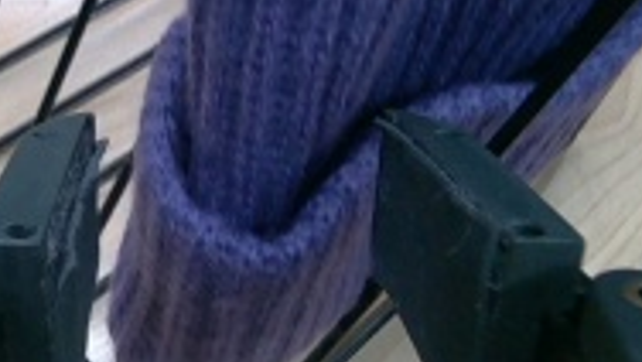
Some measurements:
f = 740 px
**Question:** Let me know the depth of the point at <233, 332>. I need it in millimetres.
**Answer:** approx. 130 mm

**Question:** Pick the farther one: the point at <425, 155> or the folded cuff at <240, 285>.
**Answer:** the folded cuff at <240, 285>

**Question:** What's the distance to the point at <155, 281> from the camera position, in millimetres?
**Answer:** approx. 126 mm

